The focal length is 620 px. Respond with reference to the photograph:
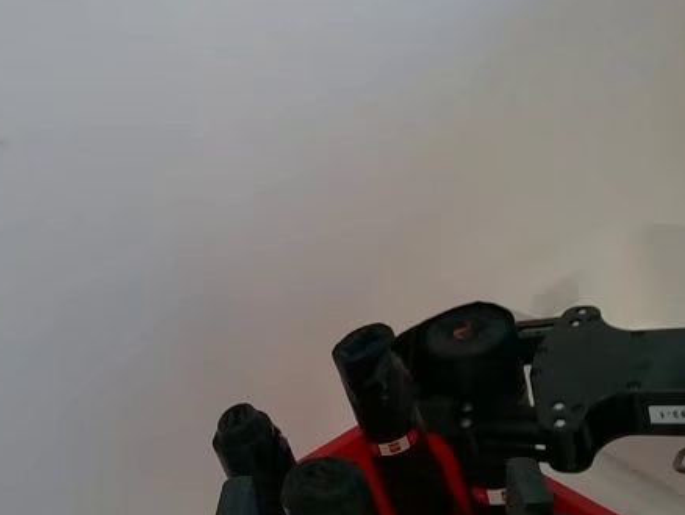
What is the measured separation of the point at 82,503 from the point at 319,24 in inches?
17.02

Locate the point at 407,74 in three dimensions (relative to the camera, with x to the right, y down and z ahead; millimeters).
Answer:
(59, -166, 566)

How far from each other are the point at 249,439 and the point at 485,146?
15.57 inches

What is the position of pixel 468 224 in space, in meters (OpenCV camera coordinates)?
(0.127, -0.033, 0.621)

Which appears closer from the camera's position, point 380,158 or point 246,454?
point 246,454

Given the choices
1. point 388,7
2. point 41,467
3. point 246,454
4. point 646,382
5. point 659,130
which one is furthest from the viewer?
point 659,130

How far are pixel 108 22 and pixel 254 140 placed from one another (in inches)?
5.24

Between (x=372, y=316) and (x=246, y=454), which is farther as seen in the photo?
(x=372, y=316)

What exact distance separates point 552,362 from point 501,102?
0.408m

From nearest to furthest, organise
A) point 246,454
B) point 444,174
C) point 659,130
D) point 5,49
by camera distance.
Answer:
point 246,454 → point 5,49 → point 444,174 → point 659,130

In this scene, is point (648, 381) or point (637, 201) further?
point (637, 201)

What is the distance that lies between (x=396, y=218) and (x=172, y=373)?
243 millimetres

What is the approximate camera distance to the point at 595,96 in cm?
67.9

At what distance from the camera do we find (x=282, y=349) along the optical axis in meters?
0.545

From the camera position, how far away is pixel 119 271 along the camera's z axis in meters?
0.472

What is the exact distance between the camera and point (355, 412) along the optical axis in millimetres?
407

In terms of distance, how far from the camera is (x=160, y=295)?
488 millimetres

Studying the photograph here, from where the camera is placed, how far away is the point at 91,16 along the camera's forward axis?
1.455 feet

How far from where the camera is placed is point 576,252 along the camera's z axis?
590 millimetres

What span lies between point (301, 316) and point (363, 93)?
8.05 inches

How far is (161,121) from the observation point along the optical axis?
474 millimetres

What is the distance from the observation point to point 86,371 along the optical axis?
469 mm

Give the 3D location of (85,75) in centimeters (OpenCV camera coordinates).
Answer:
(-18.2, -12.9, 44.6)
